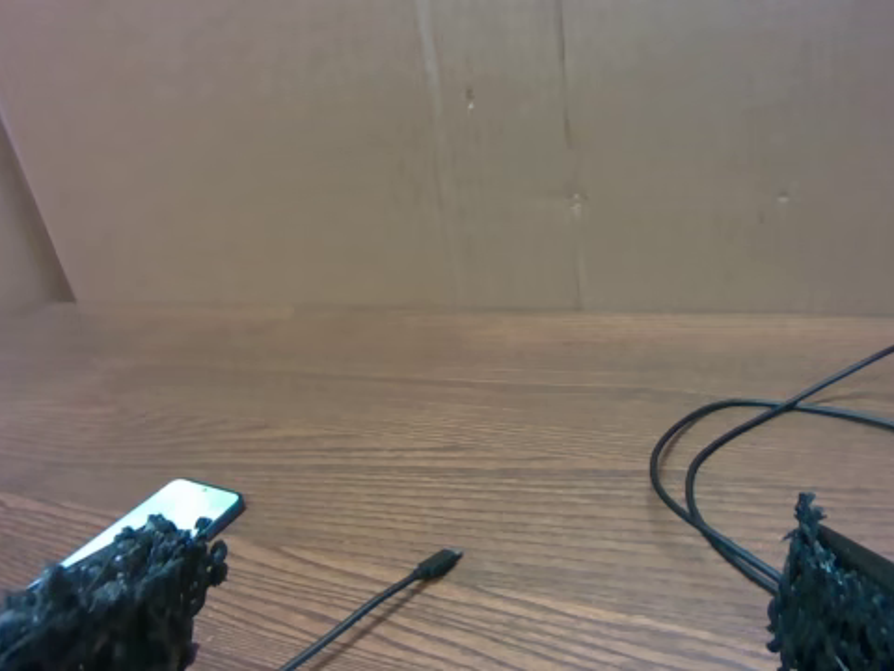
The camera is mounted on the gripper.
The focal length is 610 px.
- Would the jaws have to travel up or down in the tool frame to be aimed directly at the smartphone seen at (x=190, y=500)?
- down
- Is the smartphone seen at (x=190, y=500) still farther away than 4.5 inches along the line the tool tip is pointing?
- yes
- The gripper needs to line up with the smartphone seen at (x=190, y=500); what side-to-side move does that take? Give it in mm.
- left: 221 millimeters
